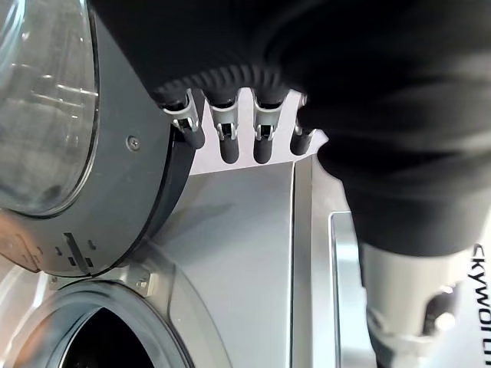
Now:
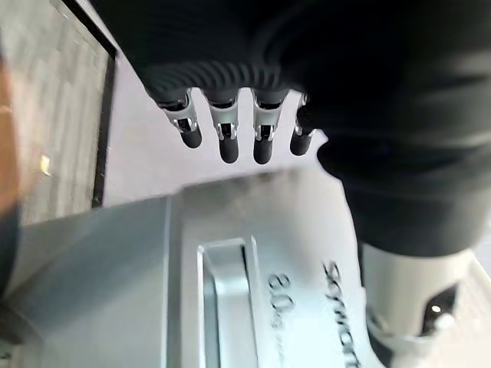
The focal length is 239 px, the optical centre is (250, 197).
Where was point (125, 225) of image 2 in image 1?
[248, 187]
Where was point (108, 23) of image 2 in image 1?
on the gripper
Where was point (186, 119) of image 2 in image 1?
on the gripper
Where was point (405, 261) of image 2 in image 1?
on the gripper
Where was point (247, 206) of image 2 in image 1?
hidden
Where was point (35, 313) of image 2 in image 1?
[171, 249]
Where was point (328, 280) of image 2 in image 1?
hidden
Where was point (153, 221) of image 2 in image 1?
[274, 187]
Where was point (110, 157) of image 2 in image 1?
hidden
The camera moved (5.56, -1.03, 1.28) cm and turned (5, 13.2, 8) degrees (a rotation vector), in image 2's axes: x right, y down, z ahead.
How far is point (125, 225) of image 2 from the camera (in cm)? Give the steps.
Match in image 1: (248, 187)
Lens distortion: small
Without the rotation = (248, 187) rotated by (-5, -13.2, -8) degrees = (192, 212)
Parallax in x = 192 - 125 = 67 px
Pixels from centre = 192 - 250 = -58 px
Depth = (focal length × move right - pixels from centre × move ahead) / parallax = (239 × 5.56 - (-58) × 1.28) / 67 = (1328.84 - (-74.24)) / 67 = 1403.08 / 67 = 20.9 cm
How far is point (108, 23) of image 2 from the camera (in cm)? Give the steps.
Match in image 1: it moves with the camera, so can't triangulate
Estimated depth ≈ 6.5 cm
